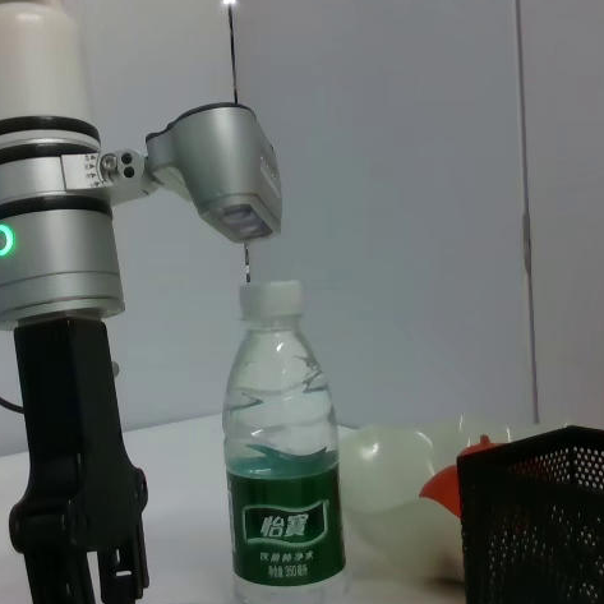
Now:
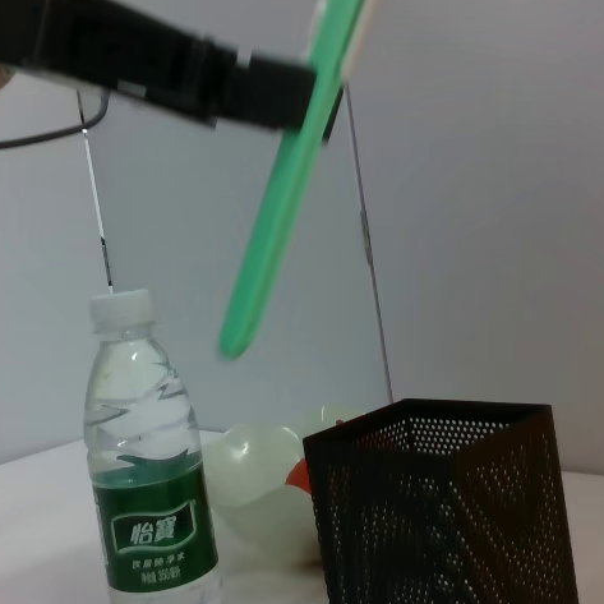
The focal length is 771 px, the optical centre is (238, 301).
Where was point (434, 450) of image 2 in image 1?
[598, 484]
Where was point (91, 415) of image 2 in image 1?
[231, 400]
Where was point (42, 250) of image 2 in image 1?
[188, 229]
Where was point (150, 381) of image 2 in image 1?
[293, 375]
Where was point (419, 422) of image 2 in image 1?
[584, 452]
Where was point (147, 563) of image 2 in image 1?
[275, 557]
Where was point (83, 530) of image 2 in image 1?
[208, 509]
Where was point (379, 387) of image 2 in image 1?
[526, 402]
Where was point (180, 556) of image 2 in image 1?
[309, 554]
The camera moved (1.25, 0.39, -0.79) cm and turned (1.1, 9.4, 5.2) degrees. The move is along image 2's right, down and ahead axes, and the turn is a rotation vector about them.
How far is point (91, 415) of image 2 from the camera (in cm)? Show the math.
Same point in image 1: (231, 400)
Lens distortion: small
With the camera's turn undone = (231, 400) rotated by (-1.1, -9.4, -5.2) degrees = (113, 423)
Disparity in x = 113 − 91 = 22 px
Pixels from centre = 113 − 238 = -125 px
Depth = (focal length × move right − pixels from centre × move ahead) / disparity = (771 × 1.25 − (-125) × (-0.79)) / 22 = (963.75 − 98.75) / 22 = 865 / 22 = 39.3 cm
